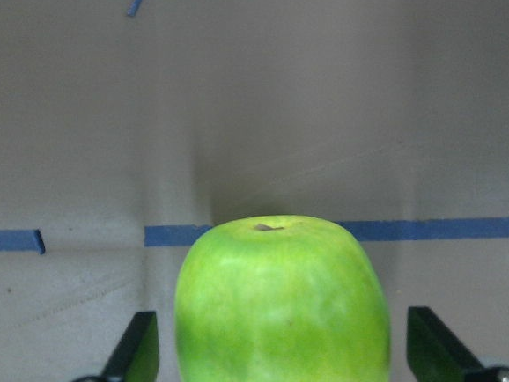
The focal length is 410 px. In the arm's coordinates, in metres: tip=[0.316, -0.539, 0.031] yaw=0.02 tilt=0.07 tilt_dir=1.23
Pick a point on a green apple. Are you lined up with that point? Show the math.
Green apple: pixel (281, 302)
Going straight down, the gripper lands at: (279, 318)
Offset right in the picture ≈ -0.002 m
Offset up in the picture ≈ 0.015 m
Picture right, in the arm's axes = (cos(yaw), sin(yaw)) = (cos(0.02), sin(0.02)) = (1.000, 0.020)
Picture up, in the arm's axes = (-sin(yaw), cos(yaw)) = (-0.020, 1.000)
Move = offset right * picture right + offset up * picture up = -0.002 * (1.000, 0.020) + 0.015 * (-0.020, 1.000) = (-0.002, 0.015) m
Goal = tip + move = (0.316, -0.539) + (-0.002, 0.015) = (0.314, -0.524) m
Distance to move = sqrt((-0.002)^2 + 0.015^2) = 0.015 m
Lined up (within 0.02 m)? 0.015 < 0.02, so yes
